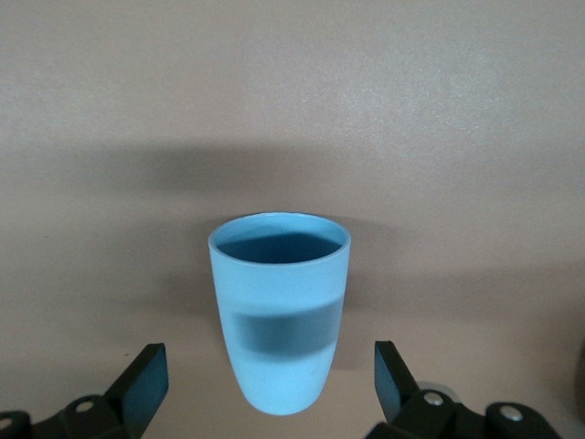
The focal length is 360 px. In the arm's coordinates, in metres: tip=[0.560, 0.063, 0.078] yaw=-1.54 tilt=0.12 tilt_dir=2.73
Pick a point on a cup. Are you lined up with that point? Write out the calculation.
Cup: pixel (285, 334)
Spot straight below the gripper: (274, 333)
Gap right in the image ≈ 0.006 m
Gap up in the image ≈ -0.001 m
Image right, in the arm's axes = (cos(yaw), sin(yaw)) = (cos(-1.54), sin(-1.54)) = (0.031, -1.000)
Image up, in the arm's axes = (-sin(yaw), cos(yaw)) = (1.000, 0.031)
Move = gap right · image right + gap up · image up = 0.006 · (0.031, -1.000) + (-0.001) · (1.000, 0.031) = (-0.001, -0.006) m
Goal = tip + move = (0.560, 0.063) + (-0.001, -0.006) = (0.559, 0.057) m
Length of the move = √((-0.001)² + (-0.006)²) = 0.006 m
Lined up (within 0.02 m)? 0.006 < 0.02, so yes
